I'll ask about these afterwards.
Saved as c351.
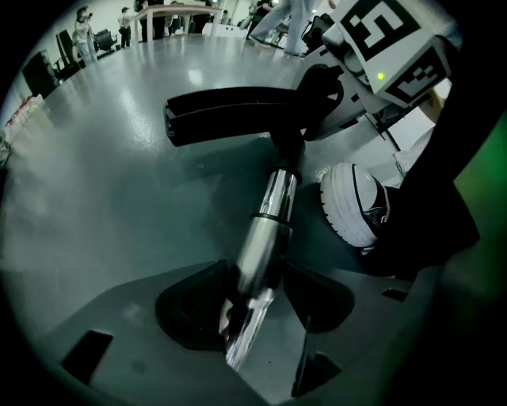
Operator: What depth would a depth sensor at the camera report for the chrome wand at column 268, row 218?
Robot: 124 mm
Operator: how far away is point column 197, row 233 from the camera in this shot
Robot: 126 mm
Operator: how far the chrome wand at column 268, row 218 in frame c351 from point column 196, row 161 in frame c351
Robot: 124 mm
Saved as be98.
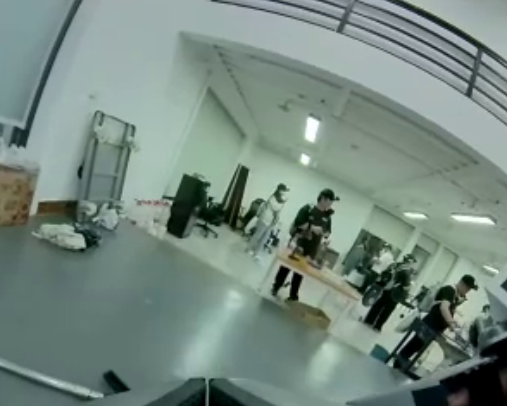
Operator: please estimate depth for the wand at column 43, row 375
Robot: 633 mm
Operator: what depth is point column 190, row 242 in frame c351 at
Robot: 121 mm
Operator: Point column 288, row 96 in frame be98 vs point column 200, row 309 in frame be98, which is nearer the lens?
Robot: Point column 200, row 309 in frame be98
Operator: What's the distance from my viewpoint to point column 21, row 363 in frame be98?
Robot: 623 mm
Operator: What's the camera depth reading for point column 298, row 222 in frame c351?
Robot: 174 mm
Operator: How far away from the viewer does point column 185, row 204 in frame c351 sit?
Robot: 131 mm
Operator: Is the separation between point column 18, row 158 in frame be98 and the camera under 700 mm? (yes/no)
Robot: No
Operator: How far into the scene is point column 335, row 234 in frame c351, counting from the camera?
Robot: 187 mm
